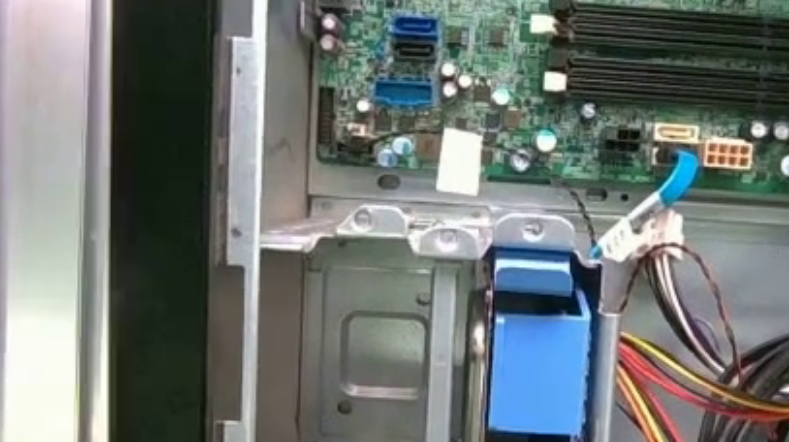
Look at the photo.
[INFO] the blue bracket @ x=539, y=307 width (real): 2 centimetres
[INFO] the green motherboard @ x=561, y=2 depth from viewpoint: 29 centimetres
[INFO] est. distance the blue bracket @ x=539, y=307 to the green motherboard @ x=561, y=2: 16 centimetres
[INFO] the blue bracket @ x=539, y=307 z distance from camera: 17 centimetres
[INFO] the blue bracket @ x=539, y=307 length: 4 centimetres
